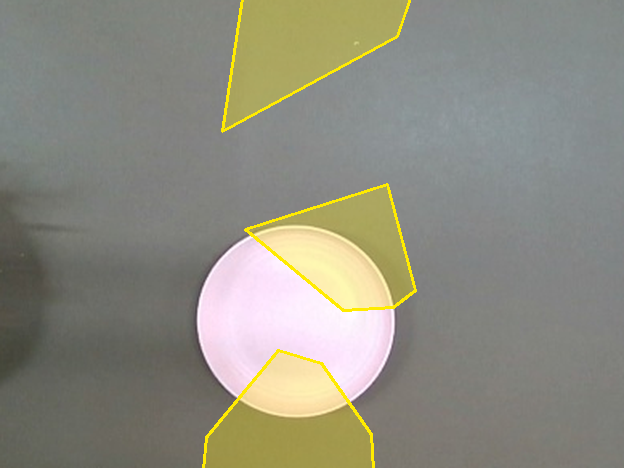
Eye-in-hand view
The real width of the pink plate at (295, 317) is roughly 200mm.
